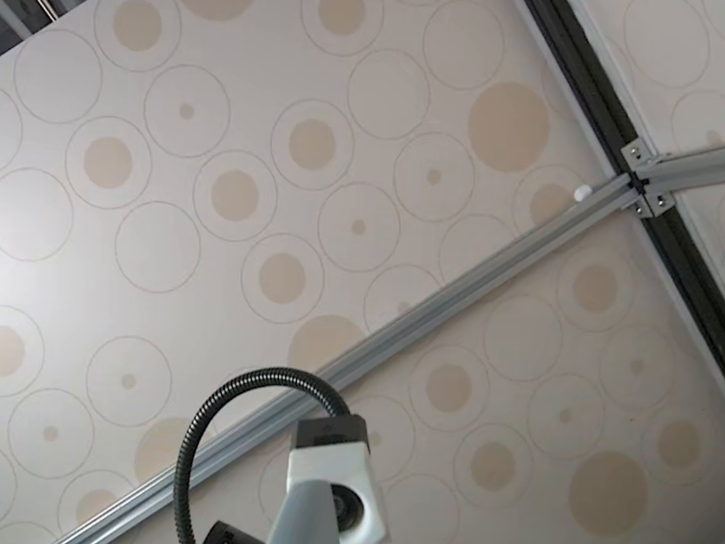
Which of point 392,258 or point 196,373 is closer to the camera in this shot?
point 196,373

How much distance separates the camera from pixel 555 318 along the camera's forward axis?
2.667ft

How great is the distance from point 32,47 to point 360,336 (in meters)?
0.51

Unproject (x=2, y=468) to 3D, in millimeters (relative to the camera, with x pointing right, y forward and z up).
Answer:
(-438, 659, -222)

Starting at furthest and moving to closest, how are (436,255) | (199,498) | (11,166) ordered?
(436,255) > (199,498) > (11,166)

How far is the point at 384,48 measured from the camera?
0.75 metres

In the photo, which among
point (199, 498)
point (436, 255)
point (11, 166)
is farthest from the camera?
point (436, 255)

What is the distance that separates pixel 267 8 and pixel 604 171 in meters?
0.46

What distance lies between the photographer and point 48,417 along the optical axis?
0.67 metres

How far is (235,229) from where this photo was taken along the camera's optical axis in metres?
0.72

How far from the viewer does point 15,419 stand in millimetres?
661

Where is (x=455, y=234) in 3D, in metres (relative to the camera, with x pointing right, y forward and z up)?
(0.109, 0.781, 0.044)

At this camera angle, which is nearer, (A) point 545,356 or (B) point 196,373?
(B) point 196,373

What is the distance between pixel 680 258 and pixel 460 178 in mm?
287

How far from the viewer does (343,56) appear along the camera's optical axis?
0.74m

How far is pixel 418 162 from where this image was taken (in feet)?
2.52

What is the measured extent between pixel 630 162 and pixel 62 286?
2.309ft

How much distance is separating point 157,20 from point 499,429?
25.02 inches

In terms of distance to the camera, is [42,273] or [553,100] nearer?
[42,273]

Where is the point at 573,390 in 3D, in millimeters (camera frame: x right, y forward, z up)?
(261, 822, -142)

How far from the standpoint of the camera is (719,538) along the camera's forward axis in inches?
34.33

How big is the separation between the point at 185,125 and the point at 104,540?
474mm

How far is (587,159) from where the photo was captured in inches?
32.19
